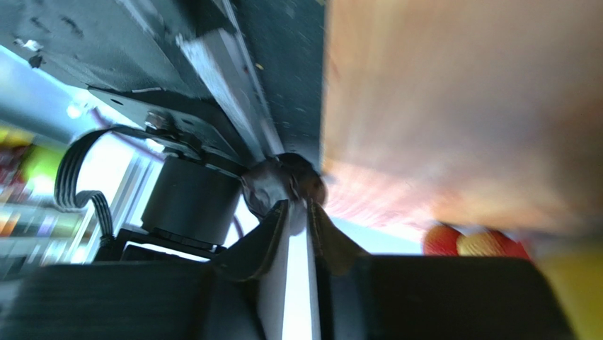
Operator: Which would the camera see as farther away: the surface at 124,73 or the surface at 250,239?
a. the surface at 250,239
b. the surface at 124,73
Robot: b
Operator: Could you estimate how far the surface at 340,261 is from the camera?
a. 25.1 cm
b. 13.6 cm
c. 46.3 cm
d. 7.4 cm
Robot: d
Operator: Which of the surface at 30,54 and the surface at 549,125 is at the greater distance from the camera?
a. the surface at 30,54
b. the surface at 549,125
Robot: a
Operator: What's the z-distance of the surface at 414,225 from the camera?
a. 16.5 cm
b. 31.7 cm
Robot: b
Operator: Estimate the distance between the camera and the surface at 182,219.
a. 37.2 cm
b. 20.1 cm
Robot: b
